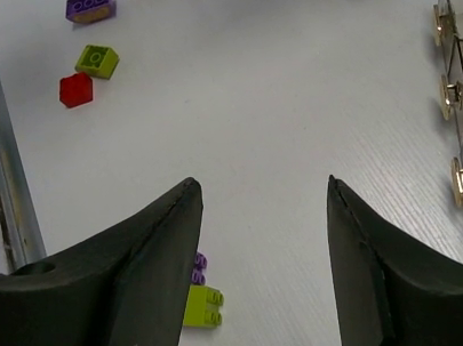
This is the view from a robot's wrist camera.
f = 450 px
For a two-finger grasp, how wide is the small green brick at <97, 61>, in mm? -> 44
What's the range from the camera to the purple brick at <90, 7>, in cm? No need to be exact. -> 57
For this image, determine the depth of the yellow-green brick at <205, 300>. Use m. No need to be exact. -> 0.37
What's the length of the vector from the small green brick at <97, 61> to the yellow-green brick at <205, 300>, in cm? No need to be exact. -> 32
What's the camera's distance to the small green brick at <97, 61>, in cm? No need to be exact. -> 53
